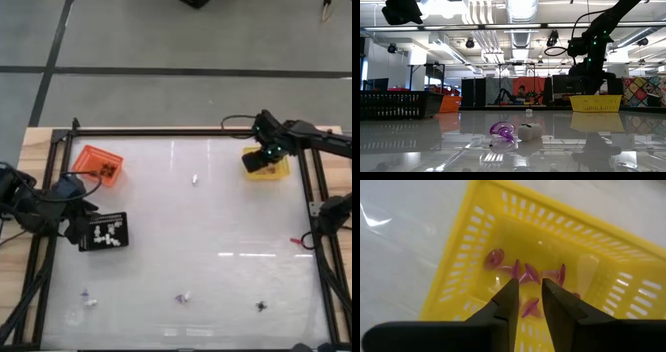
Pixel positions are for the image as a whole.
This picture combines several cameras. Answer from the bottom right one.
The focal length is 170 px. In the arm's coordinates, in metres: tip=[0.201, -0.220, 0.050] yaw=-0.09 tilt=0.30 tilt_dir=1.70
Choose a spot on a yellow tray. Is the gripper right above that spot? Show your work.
Yellow tray: pixel (474, 225)
Going straight down, the gripper lands at: (532, 276)
Error right in the picture ≈ -0.043 m
Error up in the picture ≈ 0.043 m
Picture right, in the arm's axes = (cos(yaw), sin(yaw)) = (cos(-0.09), sin(-0.09)) = (0.996, -0.090)
Picture up, in the arm's axes = (-sin(yaw), cos(yaw)) = (0.090, 0.996)
Move = error right * picture right + error up * picture up = -0.043 * (0.996, -0.090) + 0.043 * (0.090, 0.996) = (-0.039, 0.047) m
New position = tip + move = (0.201, -0.220) + (-0.039, 0.047) = (0.162, -0.173) m
Length of the move = sqrt((-0.039)^2 + 0.047^2) = 0.061 m
Lined up (within 0.02 m)? 0.061 >= 0.02, so no
